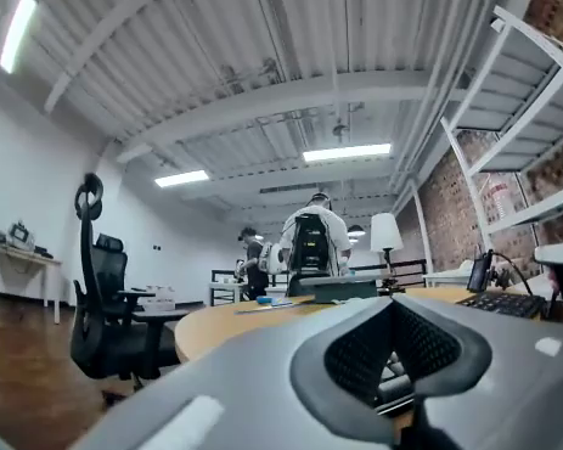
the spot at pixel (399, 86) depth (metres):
1.331
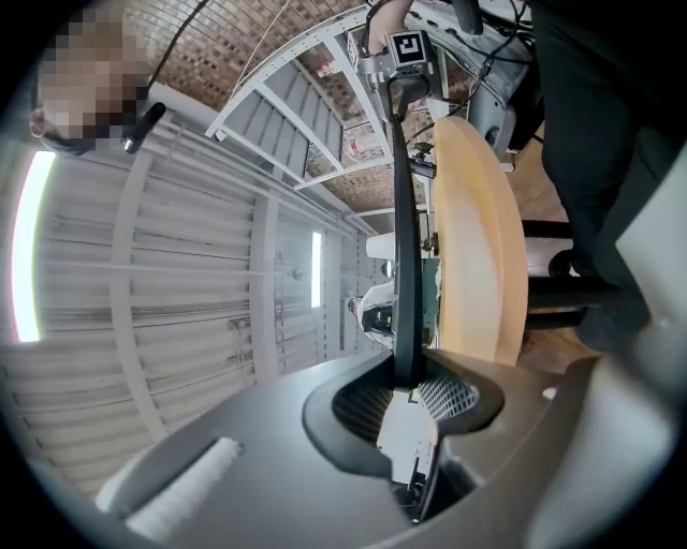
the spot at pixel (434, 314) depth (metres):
0.632
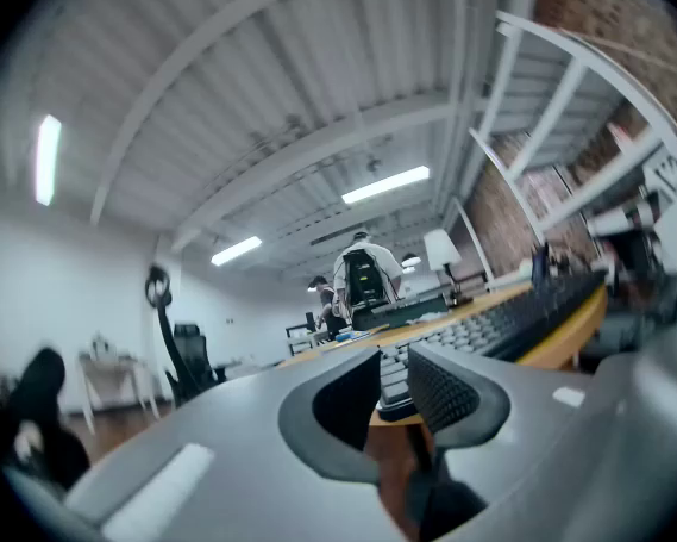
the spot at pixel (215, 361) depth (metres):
3.163
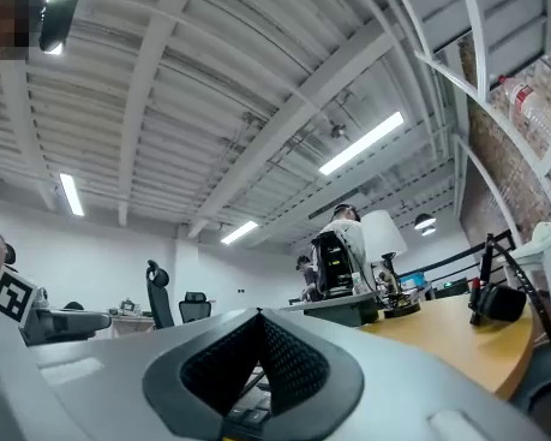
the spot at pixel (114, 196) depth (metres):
2.915
